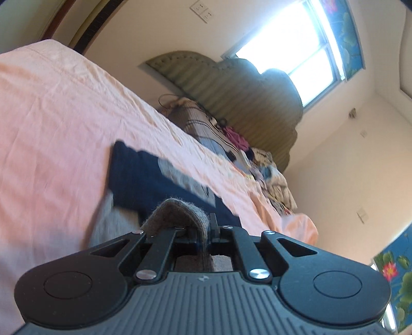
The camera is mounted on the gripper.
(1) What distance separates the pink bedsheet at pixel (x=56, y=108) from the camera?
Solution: approx. 0.26 meters
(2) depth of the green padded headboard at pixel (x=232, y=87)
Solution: approx. 1.38 meters
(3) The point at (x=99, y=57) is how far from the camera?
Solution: approx. 0.96 meters
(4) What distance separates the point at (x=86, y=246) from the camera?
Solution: approx. 0.19 meters
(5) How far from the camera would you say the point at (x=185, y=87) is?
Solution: approx. 1.28 meters
